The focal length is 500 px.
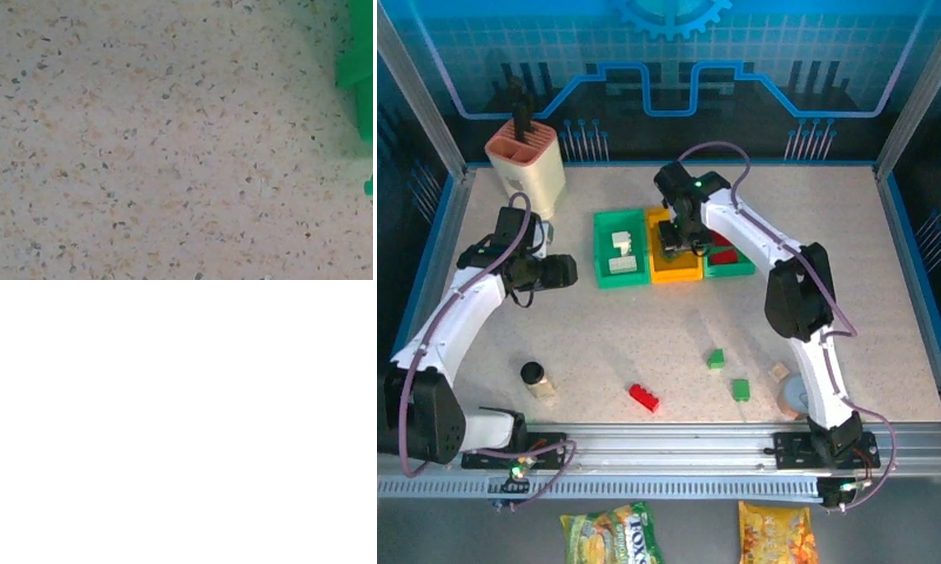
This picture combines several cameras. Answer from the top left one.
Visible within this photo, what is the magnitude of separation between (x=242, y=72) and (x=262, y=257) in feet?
0.280

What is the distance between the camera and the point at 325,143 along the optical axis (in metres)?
0.232

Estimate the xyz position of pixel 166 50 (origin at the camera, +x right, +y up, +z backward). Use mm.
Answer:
(-8, 39, -231)

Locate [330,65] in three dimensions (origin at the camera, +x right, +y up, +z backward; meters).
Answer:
(0.068, 0.036, -0.236)

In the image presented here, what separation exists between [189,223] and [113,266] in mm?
37

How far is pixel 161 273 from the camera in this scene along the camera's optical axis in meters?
0.222

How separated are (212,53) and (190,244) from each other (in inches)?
3.41

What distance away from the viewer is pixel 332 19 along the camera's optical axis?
0.238 meters

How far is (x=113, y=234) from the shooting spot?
22.3 centimetres

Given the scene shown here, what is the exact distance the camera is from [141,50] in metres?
0.231

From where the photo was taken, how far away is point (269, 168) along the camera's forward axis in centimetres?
22.9

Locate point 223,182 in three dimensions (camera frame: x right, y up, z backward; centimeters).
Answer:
(1.7, -1.9, -22.8)

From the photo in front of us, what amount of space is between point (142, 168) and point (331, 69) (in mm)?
100

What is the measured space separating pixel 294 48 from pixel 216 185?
0.074 metres

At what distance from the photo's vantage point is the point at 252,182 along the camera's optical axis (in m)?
0.228

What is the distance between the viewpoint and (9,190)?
0.728ft

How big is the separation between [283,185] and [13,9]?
0.139 metres

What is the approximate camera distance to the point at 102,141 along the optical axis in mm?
226
